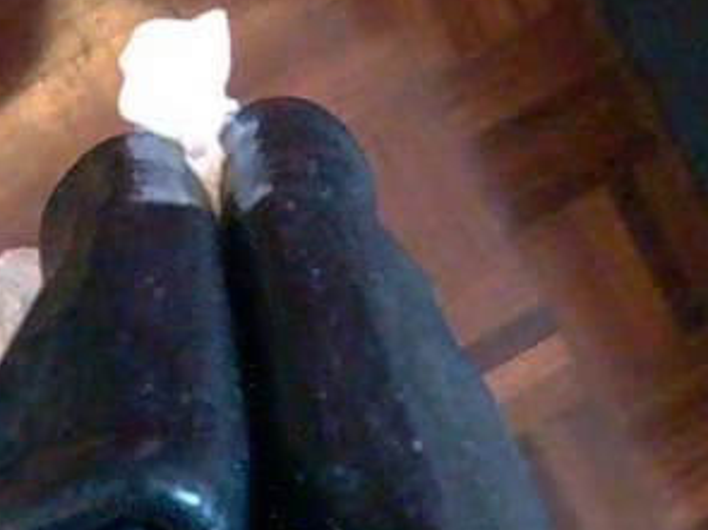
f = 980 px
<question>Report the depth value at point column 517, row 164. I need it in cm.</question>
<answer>68.7</answer>
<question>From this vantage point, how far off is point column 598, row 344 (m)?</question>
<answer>0.717</answer>
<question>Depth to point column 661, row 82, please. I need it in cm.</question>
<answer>65.9</answer>
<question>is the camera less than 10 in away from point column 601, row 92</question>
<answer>No.</answer>
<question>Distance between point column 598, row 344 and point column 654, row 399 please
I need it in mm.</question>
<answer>59</answer>
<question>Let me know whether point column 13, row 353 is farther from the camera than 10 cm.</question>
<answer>No.</answer>
